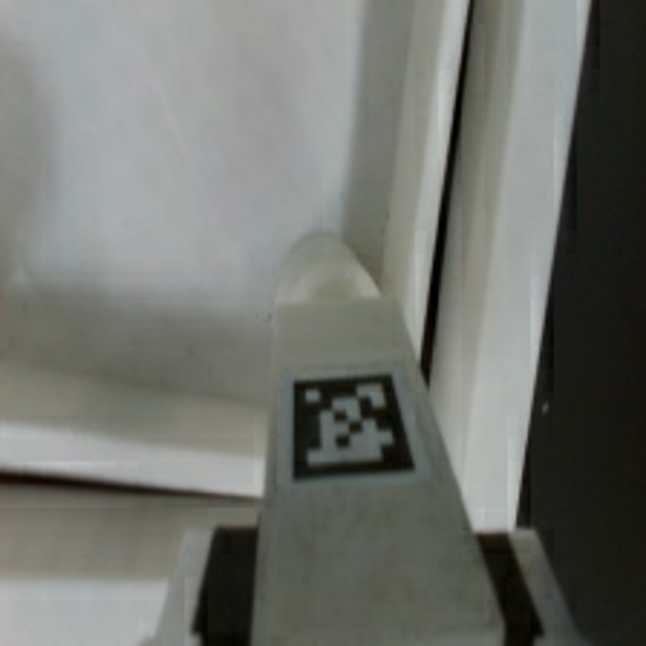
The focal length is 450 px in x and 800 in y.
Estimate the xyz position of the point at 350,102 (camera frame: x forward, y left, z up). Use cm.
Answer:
(14.5, -0.7, 3.9)

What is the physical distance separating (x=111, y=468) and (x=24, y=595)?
30 mm

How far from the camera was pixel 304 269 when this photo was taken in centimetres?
11.6

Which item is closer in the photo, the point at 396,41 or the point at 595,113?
the point at 396,41

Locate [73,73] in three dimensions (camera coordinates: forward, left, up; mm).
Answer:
(130, 72, 39)

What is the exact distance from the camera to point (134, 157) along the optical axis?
0.136 meters

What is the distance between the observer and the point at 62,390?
0.130 m

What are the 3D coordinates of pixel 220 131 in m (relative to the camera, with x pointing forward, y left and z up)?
(0.139, 0.033, 0.032)

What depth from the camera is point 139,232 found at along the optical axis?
0.139 m

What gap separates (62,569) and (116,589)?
0.014 meters

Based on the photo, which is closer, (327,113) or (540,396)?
(327,113)

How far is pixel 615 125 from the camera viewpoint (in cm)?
16.8

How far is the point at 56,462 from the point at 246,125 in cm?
7.4

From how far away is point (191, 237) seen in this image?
0.142 m

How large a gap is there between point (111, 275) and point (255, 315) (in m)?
0.044

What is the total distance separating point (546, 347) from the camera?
0.175 meters

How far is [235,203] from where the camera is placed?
0.143 metres

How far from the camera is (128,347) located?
0.142 m

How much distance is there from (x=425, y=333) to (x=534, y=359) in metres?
0.036

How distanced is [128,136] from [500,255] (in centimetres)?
11.1

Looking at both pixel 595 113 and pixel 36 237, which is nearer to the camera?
pixel 36 237
